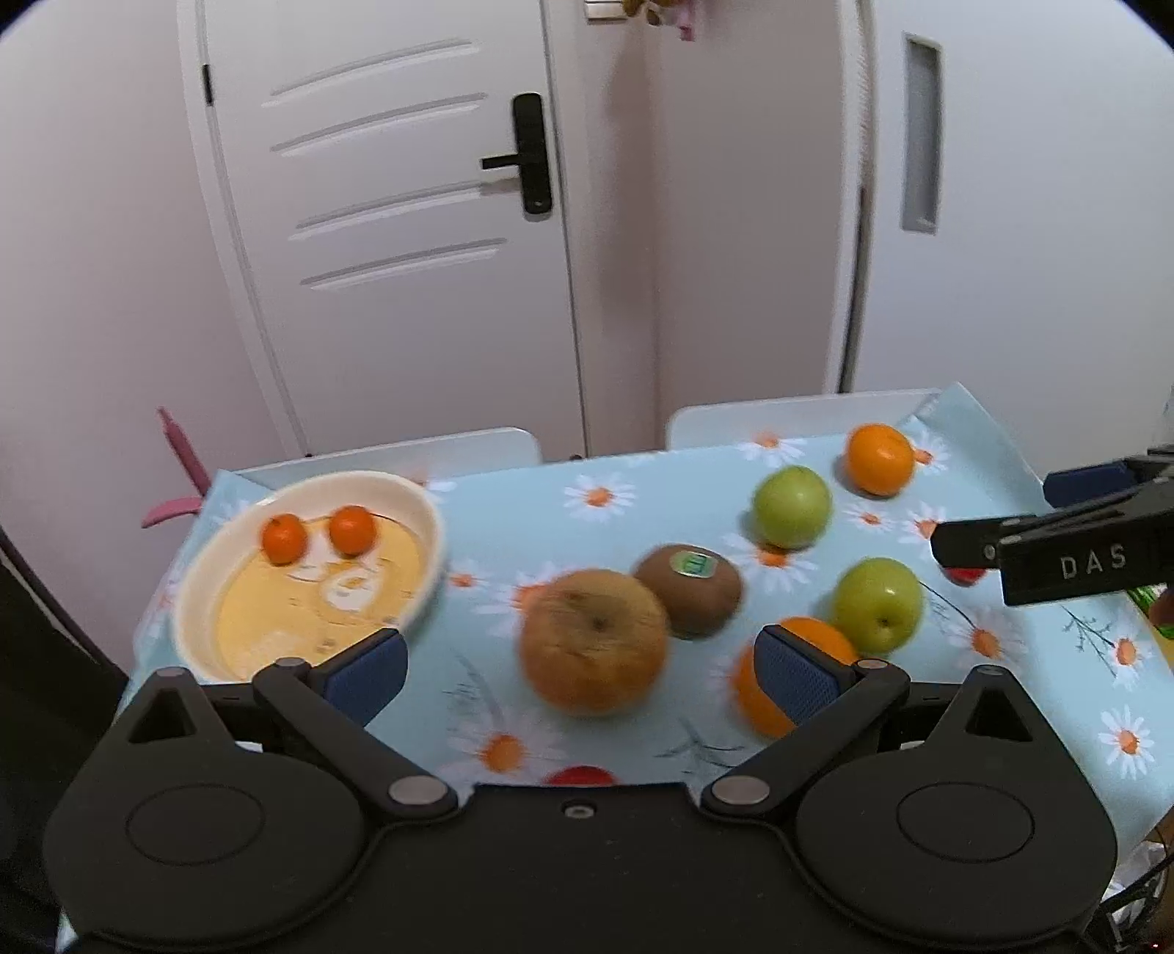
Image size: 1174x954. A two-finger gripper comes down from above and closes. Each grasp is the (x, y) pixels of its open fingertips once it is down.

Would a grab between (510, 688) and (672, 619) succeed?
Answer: Yes

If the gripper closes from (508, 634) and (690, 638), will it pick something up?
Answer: Yes

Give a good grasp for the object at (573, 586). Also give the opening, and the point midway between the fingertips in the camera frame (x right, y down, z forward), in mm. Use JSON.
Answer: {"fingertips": [[501, 663], [688, 644]], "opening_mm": 90, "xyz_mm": [6, 70, 255]}

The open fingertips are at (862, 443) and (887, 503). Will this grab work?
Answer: Yes

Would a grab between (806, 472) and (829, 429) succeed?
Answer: No

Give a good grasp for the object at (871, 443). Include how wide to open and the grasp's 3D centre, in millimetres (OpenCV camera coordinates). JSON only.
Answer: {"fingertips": [[828, 473], [926, 471]], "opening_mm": 89, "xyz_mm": [228, -28, 375]}

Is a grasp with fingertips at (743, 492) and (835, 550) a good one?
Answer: Yes

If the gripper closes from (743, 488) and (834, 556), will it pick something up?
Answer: Yes

